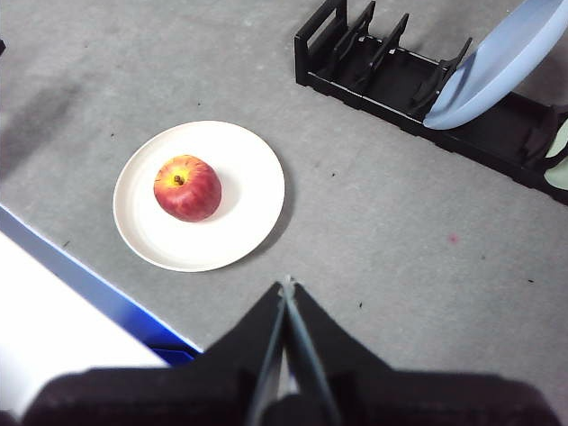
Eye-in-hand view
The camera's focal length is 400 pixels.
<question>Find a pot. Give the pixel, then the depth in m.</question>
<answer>I don't see the pot anywhere in the frame.</answer>
<question>Find a red apple and give the pixel.</question>
<answer>[187, 187]</answer>
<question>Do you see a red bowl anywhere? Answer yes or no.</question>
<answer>no</answer>
<question>Give a pixel on the grey table, and its distance along the optical axis in m.</question>
<answer>[374, 214], 0.483 m</answer>
<question>Point to the black plate rack.</question>
<answer>[392, 78]</answer>
